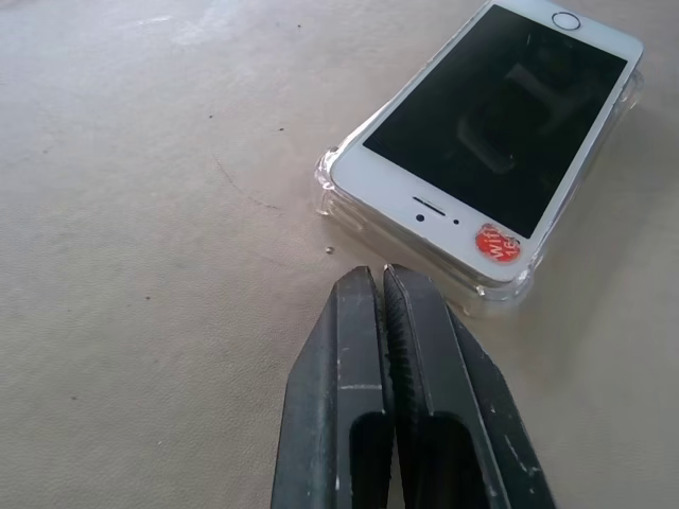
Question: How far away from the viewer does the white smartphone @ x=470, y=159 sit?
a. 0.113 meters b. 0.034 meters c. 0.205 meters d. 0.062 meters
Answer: a

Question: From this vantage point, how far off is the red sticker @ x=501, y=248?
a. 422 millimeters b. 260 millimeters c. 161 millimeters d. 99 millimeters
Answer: d

